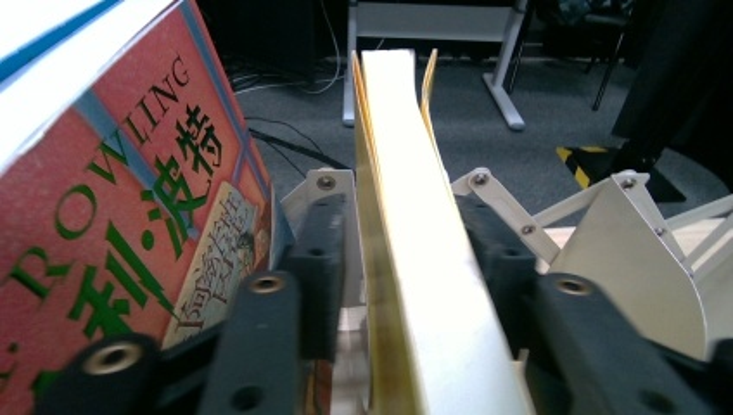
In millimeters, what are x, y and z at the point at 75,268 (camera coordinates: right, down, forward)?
(-56, 12, 71)

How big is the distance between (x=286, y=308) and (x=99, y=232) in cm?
4.7

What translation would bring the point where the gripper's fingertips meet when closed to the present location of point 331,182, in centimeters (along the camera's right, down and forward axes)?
(-2.8, -2.1, 8.4)

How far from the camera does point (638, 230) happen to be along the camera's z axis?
185 millimetres

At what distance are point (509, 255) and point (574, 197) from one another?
0.180m

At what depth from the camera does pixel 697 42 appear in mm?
1105

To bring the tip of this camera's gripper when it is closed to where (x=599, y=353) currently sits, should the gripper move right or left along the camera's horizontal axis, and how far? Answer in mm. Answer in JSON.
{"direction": "right", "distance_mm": 24}

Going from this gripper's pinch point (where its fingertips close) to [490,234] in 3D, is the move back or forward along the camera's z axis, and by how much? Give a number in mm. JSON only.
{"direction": "back", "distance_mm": 33}

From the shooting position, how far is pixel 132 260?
8.8 centimetres

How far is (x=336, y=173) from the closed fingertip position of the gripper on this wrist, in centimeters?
8.9

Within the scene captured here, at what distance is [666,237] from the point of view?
242mm

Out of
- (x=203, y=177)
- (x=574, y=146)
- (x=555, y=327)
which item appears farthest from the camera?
(x=574, y=146)

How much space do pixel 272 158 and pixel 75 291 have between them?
4.663 feet

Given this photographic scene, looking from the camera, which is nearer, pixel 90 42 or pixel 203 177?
pixel 90 42

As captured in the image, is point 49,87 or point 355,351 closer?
point 49,87

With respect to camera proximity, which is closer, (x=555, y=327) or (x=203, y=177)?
(x=555, y=327)

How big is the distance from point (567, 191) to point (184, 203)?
4.947 feet

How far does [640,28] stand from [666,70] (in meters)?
0.697

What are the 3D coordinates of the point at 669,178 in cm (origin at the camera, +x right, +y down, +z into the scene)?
(116.4, -11.0, 142.5)

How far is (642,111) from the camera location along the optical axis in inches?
51.40

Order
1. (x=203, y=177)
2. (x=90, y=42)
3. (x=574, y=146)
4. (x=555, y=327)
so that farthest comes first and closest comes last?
1. (x=574, y=146)
2. (x=203, y=177)
3. (x=90, y=42)
4. (x=555, y=327)

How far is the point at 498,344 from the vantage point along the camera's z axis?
0.061 metres

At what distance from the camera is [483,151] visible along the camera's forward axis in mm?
1539

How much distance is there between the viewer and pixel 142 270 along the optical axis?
0.091m

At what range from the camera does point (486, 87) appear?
1947mm

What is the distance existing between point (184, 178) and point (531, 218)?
19.8cm

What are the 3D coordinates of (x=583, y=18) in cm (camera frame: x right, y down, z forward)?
(92.9, -81.0, 159.0)
